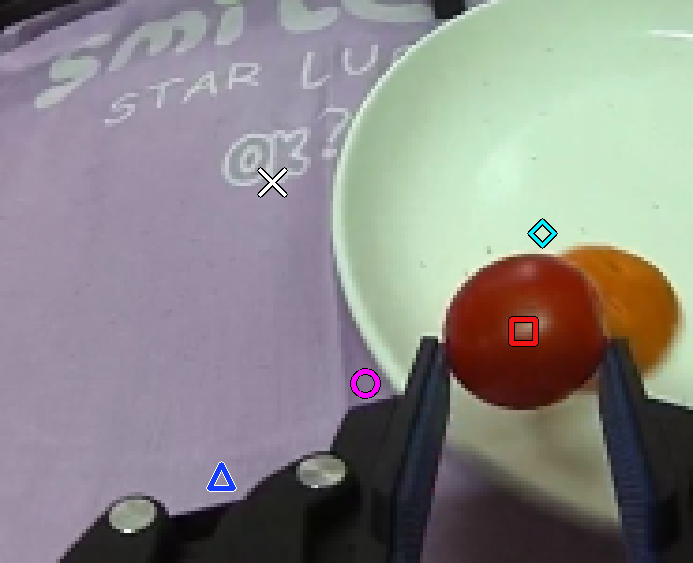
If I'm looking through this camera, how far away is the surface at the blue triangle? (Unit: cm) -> 19.5 centimetres.
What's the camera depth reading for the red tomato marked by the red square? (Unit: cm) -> 10.7 centimetres.
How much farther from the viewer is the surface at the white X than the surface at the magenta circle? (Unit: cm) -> 5.4 centimetres.
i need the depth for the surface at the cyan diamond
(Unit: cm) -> 21.6 centimetres.
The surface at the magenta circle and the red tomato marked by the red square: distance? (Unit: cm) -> 10.1 centimetres.
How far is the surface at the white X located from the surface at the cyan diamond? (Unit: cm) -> 10.9 centimetres.
